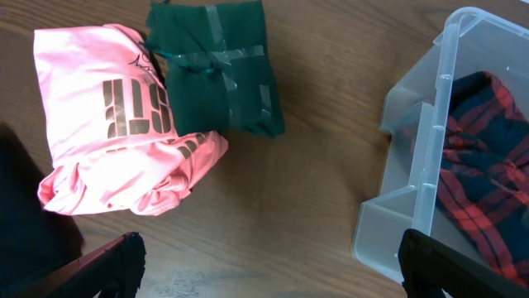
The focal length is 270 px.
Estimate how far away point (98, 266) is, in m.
0.07
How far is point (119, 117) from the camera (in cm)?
26.9
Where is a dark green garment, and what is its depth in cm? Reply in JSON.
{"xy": [210, 108], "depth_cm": 27.9}
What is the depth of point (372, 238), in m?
0.29
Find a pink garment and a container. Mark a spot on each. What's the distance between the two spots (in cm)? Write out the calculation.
Pink garment: pixel (129, 166), depth ≈ 26.2 cm
Container: pixel (482, 44), depth ≈ 27.5 cm
Gap across the image ≈ 37.9 cm
Depth gap = 27.5 - 26.2 = 1.3 cm
Straight-line distance = √(gap across the image² + depth gap²) = √(37.9² + 1.3²) = 37.9 cm
